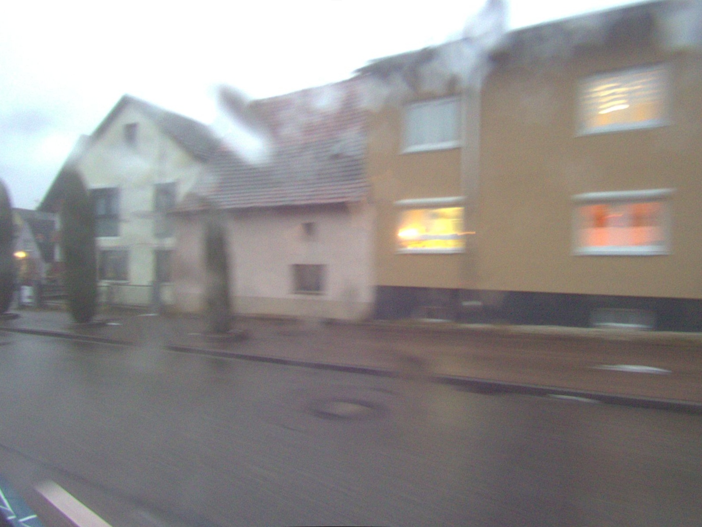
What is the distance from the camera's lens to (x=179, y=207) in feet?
47.3

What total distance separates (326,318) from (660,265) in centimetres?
762

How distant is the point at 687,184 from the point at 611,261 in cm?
191

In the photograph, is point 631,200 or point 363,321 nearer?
point 631,200

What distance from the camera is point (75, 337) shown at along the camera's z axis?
10.2 meters

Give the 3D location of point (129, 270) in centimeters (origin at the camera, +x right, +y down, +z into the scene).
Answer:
(-1166, 34, 2268)

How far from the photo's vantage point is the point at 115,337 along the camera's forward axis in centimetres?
962

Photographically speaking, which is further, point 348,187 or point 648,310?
point 348,187

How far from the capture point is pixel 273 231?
42.7ft

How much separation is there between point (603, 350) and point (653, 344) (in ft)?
4.70

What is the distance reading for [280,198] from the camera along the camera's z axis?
1278 cm

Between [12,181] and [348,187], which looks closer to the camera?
[348,187]

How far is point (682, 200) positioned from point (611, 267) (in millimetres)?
1731

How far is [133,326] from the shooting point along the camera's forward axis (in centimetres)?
1152

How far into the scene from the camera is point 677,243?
875cm

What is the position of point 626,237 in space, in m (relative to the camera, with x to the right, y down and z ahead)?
(5.67, -0.51, 9.16)

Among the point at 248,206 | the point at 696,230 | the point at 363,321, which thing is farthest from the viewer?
the point at 248,206

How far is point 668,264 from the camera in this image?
881 centimetres

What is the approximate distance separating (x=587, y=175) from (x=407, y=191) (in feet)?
13.0

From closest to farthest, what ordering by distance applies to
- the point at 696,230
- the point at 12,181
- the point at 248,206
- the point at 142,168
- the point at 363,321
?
the point at 696,230 < the point at 363,321 < the point at 248,206 < the point at 12,181 < the point at 142,168

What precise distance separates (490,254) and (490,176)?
1.75 metres

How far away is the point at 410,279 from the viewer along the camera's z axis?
1108cm

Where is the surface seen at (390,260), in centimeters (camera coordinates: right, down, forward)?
(101, -8, 1133)
